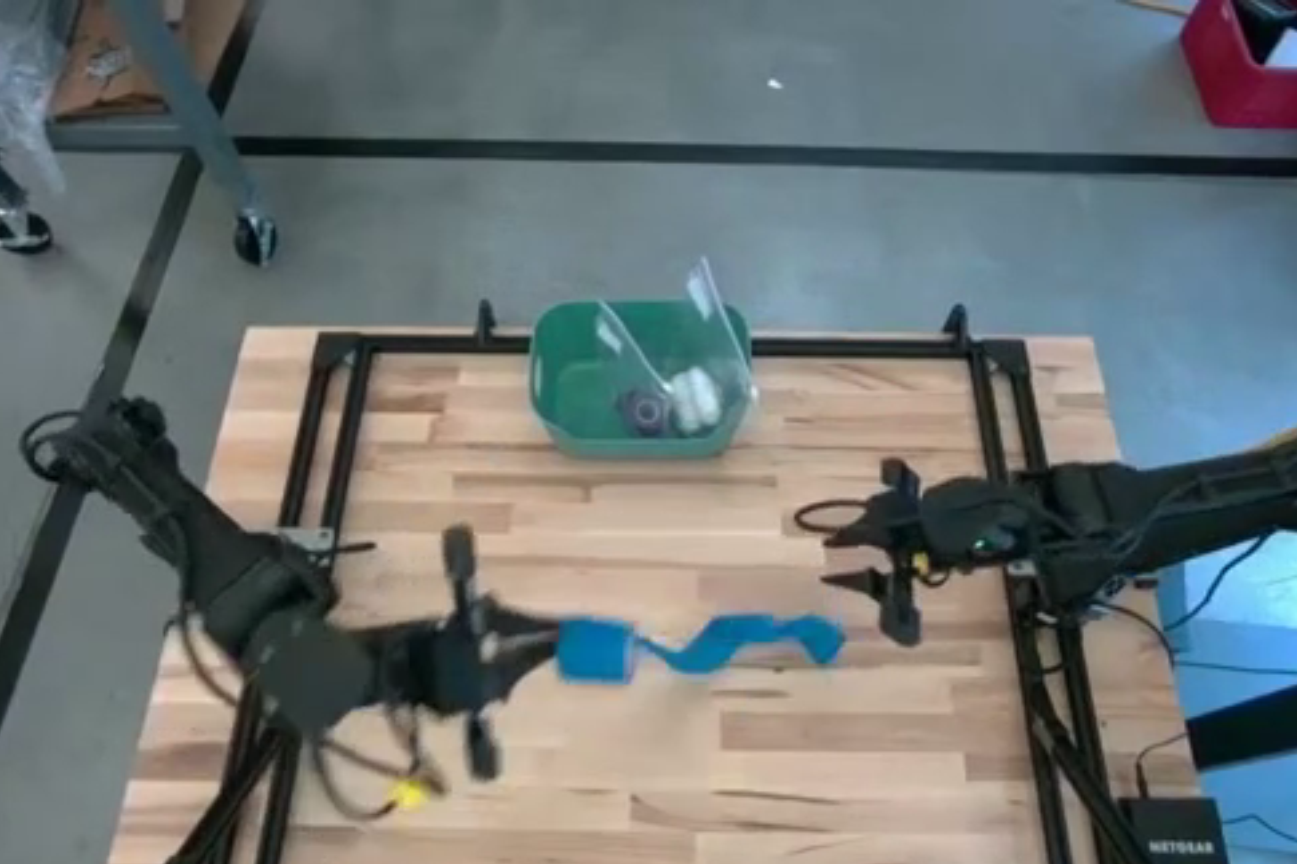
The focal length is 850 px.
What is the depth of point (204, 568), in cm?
59.0
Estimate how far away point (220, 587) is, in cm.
58.1
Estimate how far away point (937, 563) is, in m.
0.791
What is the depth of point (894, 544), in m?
0.756
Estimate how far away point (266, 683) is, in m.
0.501
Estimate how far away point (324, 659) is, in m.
0.509
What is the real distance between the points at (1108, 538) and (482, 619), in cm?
51.4
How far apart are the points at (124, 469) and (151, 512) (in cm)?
4.4
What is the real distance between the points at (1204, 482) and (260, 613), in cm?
74.2
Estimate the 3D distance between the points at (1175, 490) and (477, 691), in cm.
58.5
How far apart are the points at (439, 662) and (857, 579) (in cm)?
44.5
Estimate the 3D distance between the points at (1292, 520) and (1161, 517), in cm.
15.1
